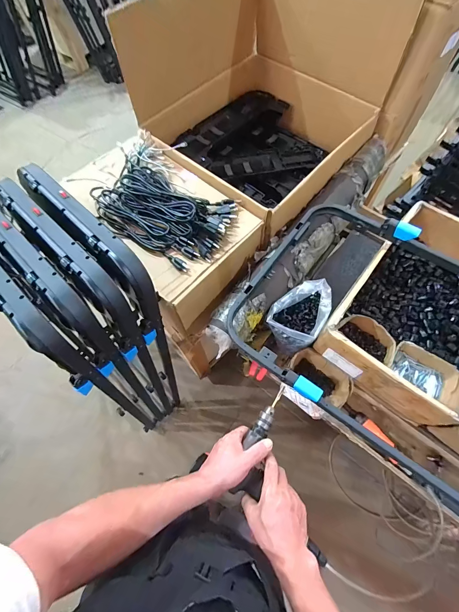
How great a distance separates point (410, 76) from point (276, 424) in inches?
53.37

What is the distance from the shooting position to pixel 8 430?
1383 millimetres

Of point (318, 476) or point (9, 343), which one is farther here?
point (9, 343)

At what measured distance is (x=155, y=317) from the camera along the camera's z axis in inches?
27.42

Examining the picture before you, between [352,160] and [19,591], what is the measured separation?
1.154 m

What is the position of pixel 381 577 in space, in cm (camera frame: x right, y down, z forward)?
(58.2, 104.3, 109.7)

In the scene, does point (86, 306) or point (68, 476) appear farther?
point (68, 476)

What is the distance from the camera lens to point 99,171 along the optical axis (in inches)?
33.45

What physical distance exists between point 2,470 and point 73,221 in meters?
1.406

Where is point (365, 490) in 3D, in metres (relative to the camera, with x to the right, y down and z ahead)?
(0.603, 0.820, 1.270)

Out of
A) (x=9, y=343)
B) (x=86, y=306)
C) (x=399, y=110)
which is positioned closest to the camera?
(x=86, y=306)

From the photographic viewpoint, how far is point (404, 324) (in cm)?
84.8

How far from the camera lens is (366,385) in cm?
74.6

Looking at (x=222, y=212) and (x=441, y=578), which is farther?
(x=441, y=578)

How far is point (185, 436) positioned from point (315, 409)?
2.875 feet

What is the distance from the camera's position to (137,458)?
1.369 metres

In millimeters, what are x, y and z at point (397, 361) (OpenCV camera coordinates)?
(459, 151, 782)

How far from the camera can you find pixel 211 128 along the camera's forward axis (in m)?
1.025

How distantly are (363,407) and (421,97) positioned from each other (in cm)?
107.1

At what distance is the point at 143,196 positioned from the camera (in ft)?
2.552

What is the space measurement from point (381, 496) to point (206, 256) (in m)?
1.287

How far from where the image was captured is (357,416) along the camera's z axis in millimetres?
772

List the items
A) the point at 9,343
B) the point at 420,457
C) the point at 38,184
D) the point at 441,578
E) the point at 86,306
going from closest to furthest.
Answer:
1. the point at 86,306
2. the point at 38,184
3. the point at 420,457
4. the point at 441,578
5. the point at 9,343
